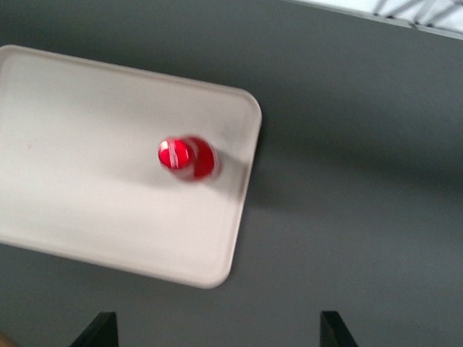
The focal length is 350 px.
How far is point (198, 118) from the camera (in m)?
0.466
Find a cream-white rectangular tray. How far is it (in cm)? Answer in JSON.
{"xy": [68, 181], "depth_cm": 47.7}
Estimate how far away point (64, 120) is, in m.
0.473
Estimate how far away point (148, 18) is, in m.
0.462
